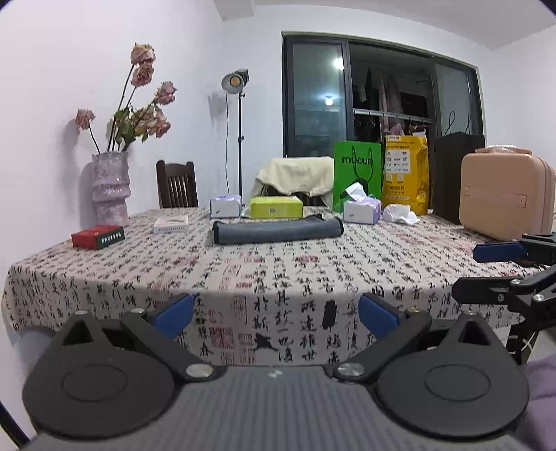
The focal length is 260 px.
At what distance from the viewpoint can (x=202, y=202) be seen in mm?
1743

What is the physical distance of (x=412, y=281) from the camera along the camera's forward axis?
33.6 centimetres

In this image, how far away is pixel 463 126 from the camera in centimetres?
217.1

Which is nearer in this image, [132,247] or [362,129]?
[132,247]

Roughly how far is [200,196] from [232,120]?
0.77m

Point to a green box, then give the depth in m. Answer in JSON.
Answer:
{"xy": [276, 207], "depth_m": 0.822}

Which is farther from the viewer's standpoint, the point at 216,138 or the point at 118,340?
the point at 216,138

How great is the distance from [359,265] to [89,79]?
94.3 centimetres

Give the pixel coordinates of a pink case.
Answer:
(506, 200)

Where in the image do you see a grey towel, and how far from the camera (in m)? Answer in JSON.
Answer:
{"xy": [276, 232], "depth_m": 0.554}

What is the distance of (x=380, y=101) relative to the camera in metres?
3.12

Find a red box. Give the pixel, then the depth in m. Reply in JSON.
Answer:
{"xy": [98, 237], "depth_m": 0.483}

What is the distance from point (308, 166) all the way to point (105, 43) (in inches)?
56.94

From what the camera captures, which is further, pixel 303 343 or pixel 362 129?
pixel 362 129

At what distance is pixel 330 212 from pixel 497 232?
0.60 metres

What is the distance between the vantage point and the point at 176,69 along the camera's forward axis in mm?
1229

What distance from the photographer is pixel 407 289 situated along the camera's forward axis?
0.32 m

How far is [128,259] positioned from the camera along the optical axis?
0.43m

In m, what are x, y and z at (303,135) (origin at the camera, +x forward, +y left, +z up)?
(2.359, -0.259, 0.921)

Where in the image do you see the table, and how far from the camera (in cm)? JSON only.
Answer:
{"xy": [313, 274], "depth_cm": 38.2}

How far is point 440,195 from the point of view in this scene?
872 mm

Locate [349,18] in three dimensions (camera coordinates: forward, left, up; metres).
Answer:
(1.920, -0.757, 2.203)

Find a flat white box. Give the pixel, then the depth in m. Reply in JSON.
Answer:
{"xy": [171, 224], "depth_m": 0.647}
